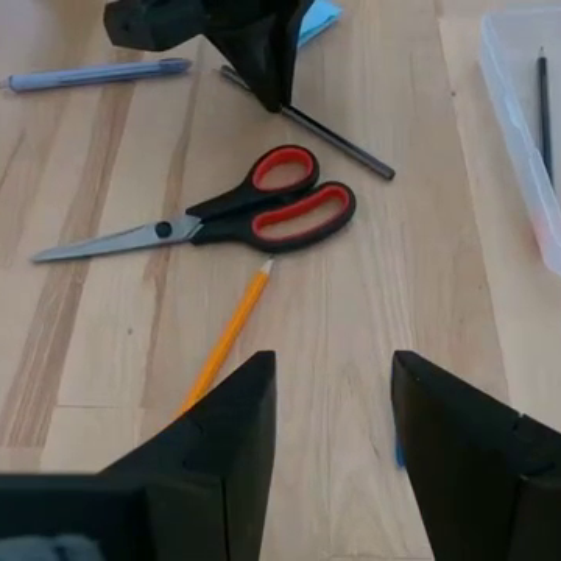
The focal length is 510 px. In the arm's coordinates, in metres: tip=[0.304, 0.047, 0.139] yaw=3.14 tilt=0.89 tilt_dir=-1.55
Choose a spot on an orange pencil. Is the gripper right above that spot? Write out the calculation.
Orange pencil: pixel (214, 360)
Going straight down, the gripper lands at: (316, 485)
Error right in the image: about -0.052 m
Error up in the image: about 0.061 m
Image right, in the arm's axes = (cos(yaw), sin(yaw)) = (cos(3.14), sin(3.14)) = (-1.000, 0.002)
Image up, in the arm's axes = (-sin(yaw), cos(yaw)) = (-0.002, -1.000)
Move = error right * image right + error up * image up = -0.052 * (-1.000, 0.002) + 0.061 * (-0.002, -1.000) = (0.052, -0.061) m
New position = tip + move = (0.304, 0.047) + (0.052, -0.061) = (0.356, -0.014) m
Distance to move = sqrt(0.052^2 + (-0.061)^2) = 0.080 m
Lined up (within 0.02 m)? 0.080 >= 0.02, so no
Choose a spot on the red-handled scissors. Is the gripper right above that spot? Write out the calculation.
Red-handled scissors: pixel (236, 217)
Going straight down, the gripper lands at: (316, 485)
Error right in the image: about -0.044 m
Error up in the image: about 0.150 m
Image right, in the arm's axes = (cos(yaw), sin(yaw)) = (cos(3.14), sin(3.14)) = (-1.000, 0.002)
Image up, in the arm's axes = (-sin(yaw), cos(yaw)) = (-0.002, -1.000)
Move = error right * image right + error up * image up = -0.044 * (-1.000, 0.002) + 0.150 * (-0.002, -1.000) = (0.044, -0.150) m
New position = tip + move = (0.304, 0.047) + (0.044, -0.150) = (0.348, -0.103) m
Distance to move = sqrt(0.044^2 + (-0.150)^2) = 0.156 m
Lined up (within 0.02 m)? 0.156 >= 0.02, so no
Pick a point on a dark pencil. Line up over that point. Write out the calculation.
Dark pencil: pixel (543, 63)
Going straight down, the gripper lands at: (316, 485)
Error right in the image: about 0.177 m
Error up in the image: about 0.291 m
Image right, in the arm's axes = (cos(yaw), sin(yaw)) = (cos(3.14), sin(3.14)) = (-1.000, 0.002)
Image up, in the arm's axes = (-sin(yaw), cos(yaw)) = (-0.002, -1.000)
Move = error right * image right + error up * image up = 0.177 * (-1.000, 0.002) + 0.291 * (-0.002, -1.000) = (-0.178, -0.291) m
New position = tip + move = (0.304, 0.047) + (-0.178, -0.291) = (0.126, -0.244) m
Distance to move = sqrt((-0.178)^2 + (-0.291)^2) = 0.341 m
Already lined up (within 0.02 m)? 0.341 >= 0.02, so no
